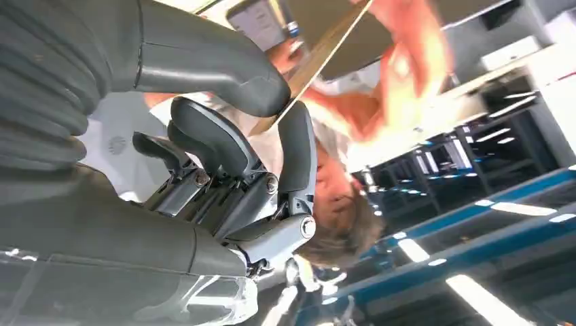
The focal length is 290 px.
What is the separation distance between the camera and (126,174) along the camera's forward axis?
1.326 metres

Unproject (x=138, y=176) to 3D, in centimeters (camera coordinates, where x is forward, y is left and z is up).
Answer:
(131.9, 67.4, -5.3)

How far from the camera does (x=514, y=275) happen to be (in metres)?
3.103

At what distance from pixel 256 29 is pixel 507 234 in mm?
4111

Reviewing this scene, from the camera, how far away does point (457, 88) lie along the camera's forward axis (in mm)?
2267

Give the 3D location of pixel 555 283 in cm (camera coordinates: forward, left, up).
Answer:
(278.1, -254.4, -112.9)

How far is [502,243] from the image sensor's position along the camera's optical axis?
3471 mm

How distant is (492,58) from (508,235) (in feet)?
7.626

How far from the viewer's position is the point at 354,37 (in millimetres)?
283

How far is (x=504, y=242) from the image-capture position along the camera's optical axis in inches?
136.38

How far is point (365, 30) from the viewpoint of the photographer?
28.2 cm

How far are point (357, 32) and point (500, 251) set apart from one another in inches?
166.33

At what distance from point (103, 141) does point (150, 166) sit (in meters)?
0.248

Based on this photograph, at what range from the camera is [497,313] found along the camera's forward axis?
230.3 centimetres

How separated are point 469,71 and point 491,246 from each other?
2332 millimetres

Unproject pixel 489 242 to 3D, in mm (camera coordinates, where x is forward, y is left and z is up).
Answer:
(3492, -2410, -931)

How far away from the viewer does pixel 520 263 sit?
321.1cm

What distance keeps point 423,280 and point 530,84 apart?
251.6 centimetres
